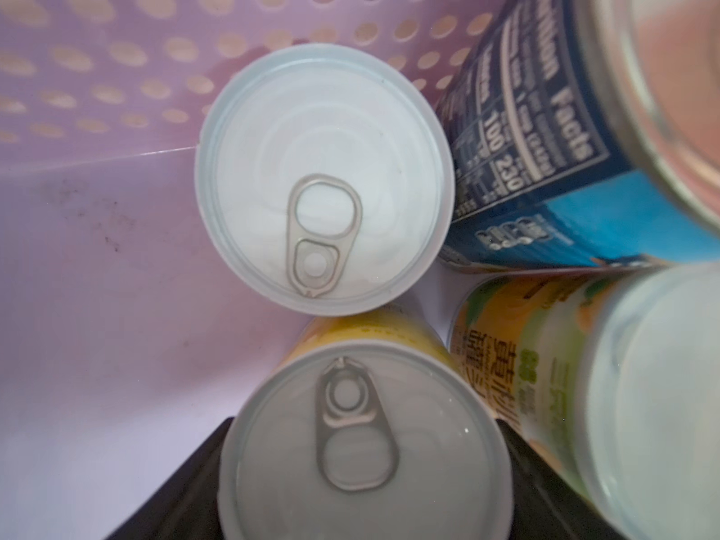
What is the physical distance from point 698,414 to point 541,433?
0.038 meters

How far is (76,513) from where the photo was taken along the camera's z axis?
128 millimetres

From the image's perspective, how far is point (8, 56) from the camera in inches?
3.27

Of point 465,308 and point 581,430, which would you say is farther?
point 465,308

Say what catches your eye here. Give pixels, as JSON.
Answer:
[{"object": "yellow-labelled can", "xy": [355, 421]}]

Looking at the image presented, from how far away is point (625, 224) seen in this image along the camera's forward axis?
62 mm

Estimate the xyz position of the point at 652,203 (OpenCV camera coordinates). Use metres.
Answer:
(0.054, -0.012, 0.054)

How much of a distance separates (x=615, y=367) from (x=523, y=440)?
0.098 feet

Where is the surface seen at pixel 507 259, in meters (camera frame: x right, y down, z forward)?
(0.053, -0.004, 0.108)

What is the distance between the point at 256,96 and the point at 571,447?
0.130 meters

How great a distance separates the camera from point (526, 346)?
103 millimetres

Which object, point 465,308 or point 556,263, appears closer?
point 556,263

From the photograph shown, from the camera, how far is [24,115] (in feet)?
0.337

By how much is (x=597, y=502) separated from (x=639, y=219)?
0.073m

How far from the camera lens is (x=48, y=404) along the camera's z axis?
12.8 centimetres

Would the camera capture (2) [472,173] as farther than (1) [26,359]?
No

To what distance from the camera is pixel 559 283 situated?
10.7 cm

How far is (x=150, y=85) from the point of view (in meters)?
0.102
